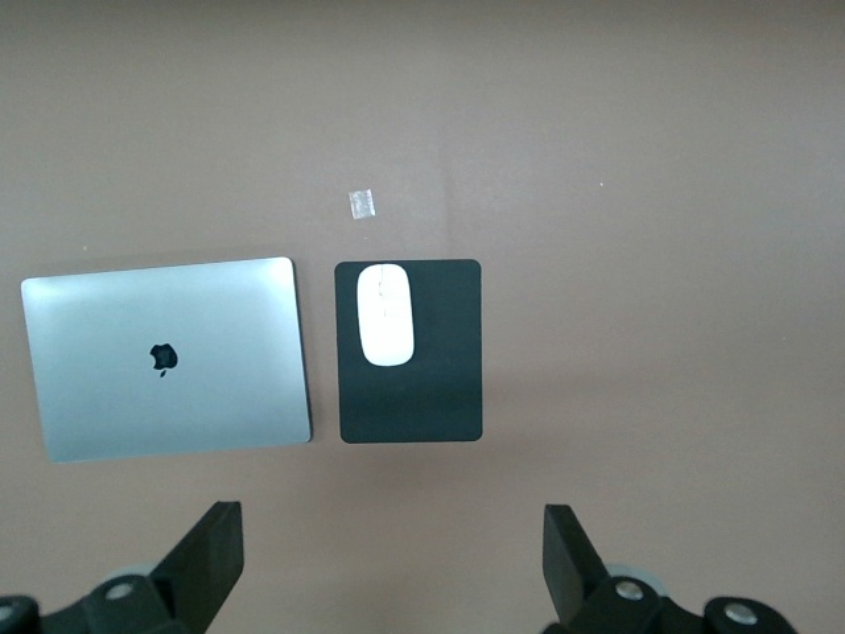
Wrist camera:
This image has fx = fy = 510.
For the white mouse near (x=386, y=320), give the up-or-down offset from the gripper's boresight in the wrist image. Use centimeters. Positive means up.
3.0
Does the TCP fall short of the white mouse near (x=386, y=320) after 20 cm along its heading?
Yes
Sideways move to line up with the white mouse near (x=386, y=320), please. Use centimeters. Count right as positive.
-3.5
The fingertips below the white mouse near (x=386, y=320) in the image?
Yes
